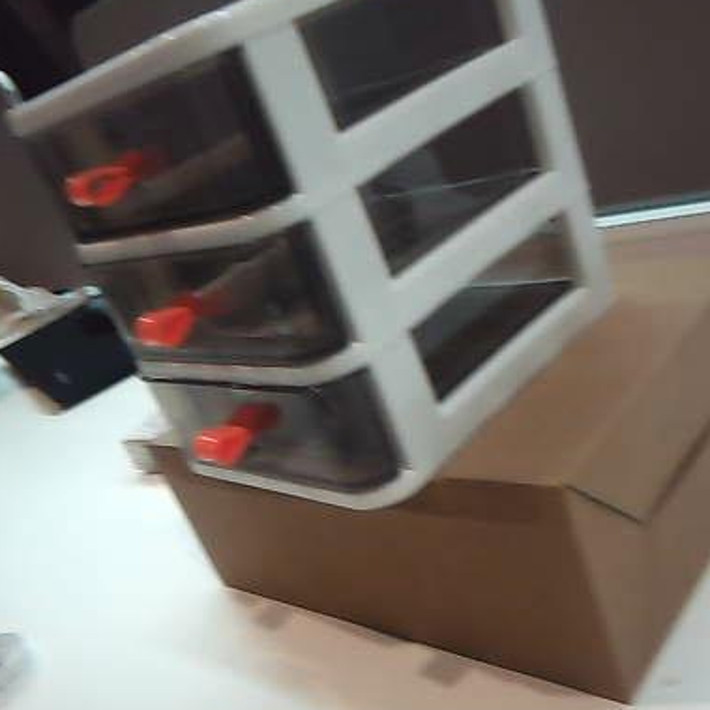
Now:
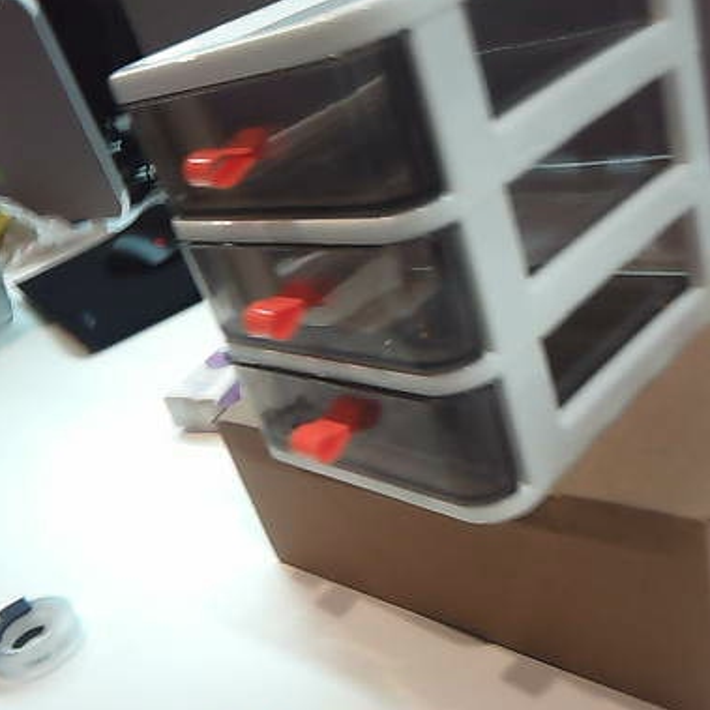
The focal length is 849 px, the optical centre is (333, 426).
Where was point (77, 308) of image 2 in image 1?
[49, 366]
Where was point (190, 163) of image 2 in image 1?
[68, 184]
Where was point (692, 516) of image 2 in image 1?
[551, 484]
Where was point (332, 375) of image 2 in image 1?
[223, 379]
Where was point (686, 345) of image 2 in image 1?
[572, 341]
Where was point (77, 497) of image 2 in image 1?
[39, 540]
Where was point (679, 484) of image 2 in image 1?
[547, 459]
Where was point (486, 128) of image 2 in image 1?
[331, 136]
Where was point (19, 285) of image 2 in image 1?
[0, 351]
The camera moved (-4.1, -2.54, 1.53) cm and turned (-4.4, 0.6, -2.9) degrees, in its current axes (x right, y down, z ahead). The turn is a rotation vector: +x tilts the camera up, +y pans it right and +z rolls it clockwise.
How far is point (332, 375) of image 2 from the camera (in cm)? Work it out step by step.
Same point in image 1: (223, 379)
Lens distortion: small
Corrected for the turn = (223, 379) rotated by (4.4, -0.6, 2.9) degrees = (217, 307)
Parallax in x = 217 - 332 = -115 px
Pixels from centre = 217 - 333 = -116 px
Depth = (focal length × move right - pixels from centre × move ahead) / parallax = (849 × (-4.1) - (-116) × 1.53) / (-115) = (-3480.9 - (-177.48)) / (-115) = -3303.42 / (-115) = 28.7 cm
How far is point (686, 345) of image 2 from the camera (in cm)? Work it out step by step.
Same point in image 1: (572, 341)
Lens distortion: small
Corrected for the turn = (572, 341) rotated by (4.4, -0.6, 2.9) degrees = (570, 287)
Parallax in x = 570 - 686 = -116 px
Pixels from centre = 570 - 333 = 237 px
Depth = (focal length × move right - pixels from centre × move ahead) / parallax = (849 × (-4.1) - 237 × 1.53) / (-116) = (-3480.9 - 362.61) / (-116) = -3843.51 / (-116) = 33.1 cm
